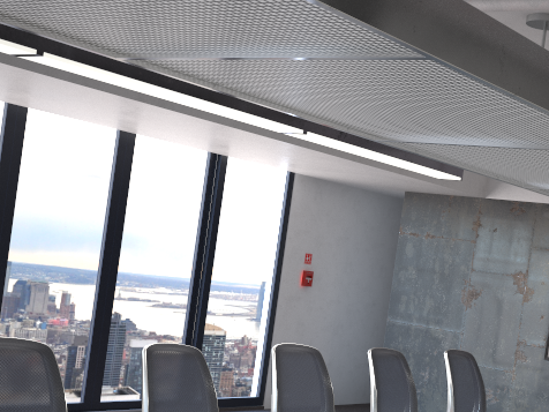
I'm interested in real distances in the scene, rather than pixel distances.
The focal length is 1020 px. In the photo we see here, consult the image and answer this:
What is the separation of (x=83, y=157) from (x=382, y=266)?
462 cm

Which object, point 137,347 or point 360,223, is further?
point 360,223

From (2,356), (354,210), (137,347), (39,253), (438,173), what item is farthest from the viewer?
(354,210)

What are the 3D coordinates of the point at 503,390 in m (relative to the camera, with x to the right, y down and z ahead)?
(2.30, 1.85, 10.04)

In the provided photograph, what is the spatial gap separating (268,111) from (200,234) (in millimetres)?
4049

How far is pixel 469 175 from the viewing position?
10199mm

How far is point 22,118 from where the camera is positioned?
28.0 ft

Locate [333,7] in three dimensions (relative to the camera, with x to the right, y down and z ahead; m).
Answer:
(0.15, -0.48, 2.53)

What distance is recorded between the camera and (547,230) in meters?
9.96

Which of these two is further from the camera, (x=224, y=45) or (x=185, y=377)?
(x=185, y=377)

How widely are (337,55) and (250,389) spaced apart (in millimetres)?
8061

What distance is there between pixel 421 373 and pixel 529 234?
1.90 m

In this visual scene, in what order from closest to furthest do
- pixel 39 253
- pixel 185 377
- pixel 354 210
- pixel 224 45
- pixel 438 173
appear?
1. pixel 224 45
2. pixel 185 377
3. pixel 438 173
4. pixel 39 253
5. pixel 354 210

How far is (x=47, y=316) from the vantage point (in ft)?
29.1

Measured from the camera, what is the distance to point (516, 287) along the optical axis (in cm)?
1010

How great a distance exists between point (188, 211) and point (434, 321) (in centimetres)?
283

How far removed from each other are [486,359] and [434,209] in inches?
67.5

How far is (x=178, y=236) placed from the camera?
9.95m

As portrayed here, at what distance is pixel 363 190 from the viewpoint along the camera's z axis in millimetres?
12008

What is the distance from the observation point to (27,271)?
869 cm

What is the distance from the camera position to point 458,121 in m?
4.14

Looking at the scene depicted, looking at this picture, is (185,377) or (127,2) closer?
(127,2)

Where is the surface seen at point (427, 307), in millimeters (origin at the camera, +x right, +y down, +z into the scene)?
(1622, 1077, 10747)
